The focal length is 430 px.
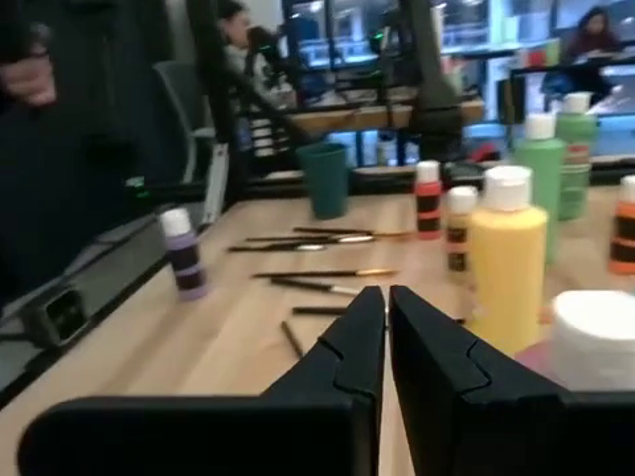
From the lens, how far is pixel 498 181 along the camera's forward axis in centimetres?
25.2

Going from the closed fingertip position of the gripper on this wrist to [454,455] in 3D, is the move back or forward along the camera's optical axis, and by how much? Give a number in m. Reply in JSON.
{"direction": "back", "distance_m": 0.045}

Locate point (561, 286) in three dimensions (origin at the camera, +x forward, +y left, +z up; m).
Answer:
(0.420, -0.250, -0.050)

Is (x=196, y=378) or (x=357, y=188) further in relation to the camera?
(x=357, y=188)

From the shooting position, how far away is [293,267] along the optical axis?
0.540 meters

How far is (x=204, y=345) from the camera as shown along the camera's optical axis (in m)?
0.412

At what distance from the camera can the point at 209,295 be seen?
1.640ft

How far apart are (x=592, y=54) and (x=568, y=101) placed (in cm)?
379.7

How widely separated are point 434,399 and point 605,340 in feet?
0.235

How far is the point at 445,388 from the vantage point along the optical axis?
2.55 inches

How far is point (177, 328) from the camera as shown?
1.466ft

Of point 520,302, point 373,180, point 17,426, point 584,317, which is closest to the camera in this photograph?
point 584,317

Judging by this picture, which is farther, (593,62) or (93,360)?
(593,62)

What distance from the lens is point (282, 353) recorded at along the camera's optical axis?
0.385 m

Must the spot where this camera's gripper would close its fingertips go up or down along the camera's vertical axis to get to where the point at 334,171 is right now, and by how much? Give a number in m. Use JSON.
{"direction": "up", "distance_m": 0.117}

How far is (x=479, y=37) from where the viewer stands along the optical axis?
3641 mm

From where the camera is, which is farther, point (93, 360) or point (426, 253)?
point (426, 253)

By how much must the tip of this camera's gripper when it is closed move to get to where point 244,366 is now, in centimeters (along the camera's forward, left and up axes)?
(27.0, 8.2, -9.3)

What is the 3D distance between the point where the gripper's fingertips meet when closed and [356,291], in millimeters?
358

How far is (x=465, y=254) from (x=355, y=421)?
43.3 centimetres

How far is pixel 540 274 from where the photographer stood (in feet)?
0.876

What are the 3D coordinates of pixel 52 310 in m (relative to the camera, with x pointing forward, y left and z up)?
(0.418, 0.244, -0.067)

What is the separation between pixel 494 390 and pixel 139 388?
1.216 feet

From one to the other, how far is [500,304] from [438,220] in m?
0.296

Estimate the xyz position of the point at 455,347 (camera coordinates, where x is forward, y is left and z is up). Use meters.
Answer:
(0.072, -0.024, -0.019)

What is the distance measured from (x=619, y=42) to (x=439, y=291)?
4.237 metres

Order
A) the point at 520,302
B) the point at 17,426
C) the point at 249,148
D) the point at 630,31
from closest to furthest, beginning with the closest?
the point at 520,302 < the point at 17,426 < the point at 249,148 < the point at 630,31
